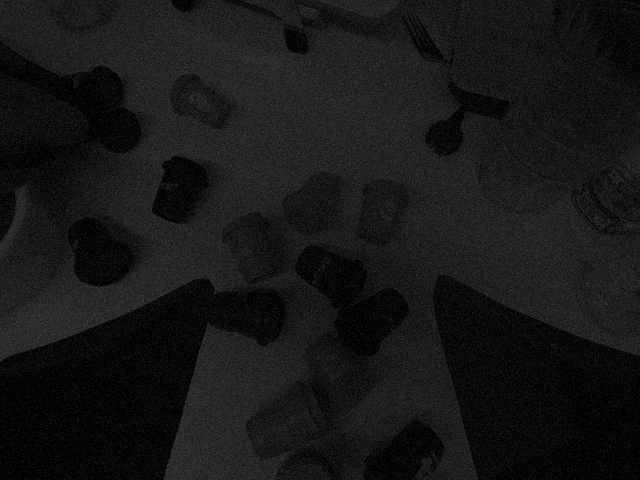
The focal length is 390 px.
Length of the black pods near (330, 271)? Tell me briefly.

Roughly 4.8cm.

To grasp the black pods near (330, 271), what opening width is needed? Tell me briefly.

Around 2.8cm, I'd say.

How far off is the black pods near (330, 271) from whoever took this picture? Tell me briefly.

Close to 26.0cm.

